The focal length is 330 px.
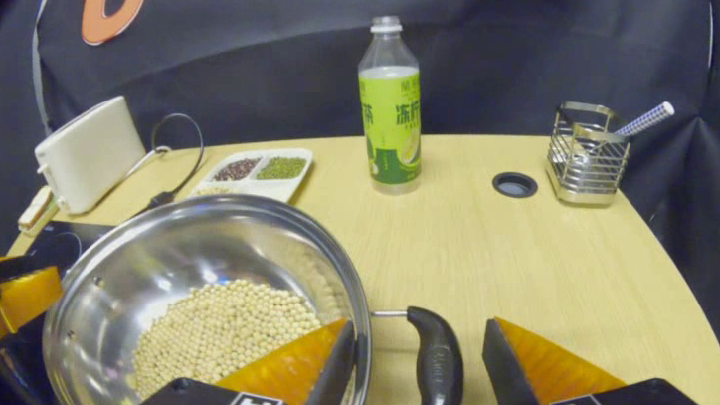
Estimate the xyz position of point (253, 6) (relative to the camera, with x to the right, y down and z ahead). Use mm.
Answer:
(-234, -431, 494)

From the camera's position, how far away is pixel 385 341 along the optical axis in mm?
213

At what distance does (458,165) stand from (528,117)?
0.904ft

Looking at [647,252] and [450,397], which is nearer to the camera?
[450,397]

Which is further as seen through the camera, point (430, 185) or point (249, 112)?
point (249, 112)

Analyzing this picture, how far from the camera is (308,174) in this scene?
1.413ft

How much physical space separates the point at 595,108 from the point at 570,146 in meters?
0.104

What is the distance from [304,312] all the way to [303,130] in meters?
0.497

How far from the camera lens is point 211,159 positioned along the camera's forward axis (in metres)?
0.509

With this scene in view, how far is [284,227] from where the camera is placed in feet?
0.754

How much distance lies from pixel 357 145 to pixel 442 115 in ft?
0.675

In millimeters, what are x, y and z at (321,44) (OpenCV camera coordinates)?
(-84, -331, 528)

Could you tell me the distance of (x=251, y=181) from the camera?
1.317 ft

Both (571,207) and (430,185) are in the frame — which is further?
(430,185)

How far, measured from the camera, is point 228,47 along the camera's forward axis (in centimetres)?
54.3

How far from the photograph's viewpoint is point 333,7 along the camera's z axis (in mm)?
484

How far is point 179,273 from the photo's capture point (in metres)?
0.256

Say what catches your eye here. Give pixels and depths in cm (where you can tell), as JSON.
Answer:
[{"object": "wire holder", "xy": [588, 161]}, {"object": "bottle", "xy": [388, 105], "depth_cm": 30.3}, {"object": "table", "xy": [515, 275], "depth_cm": 24.2}]
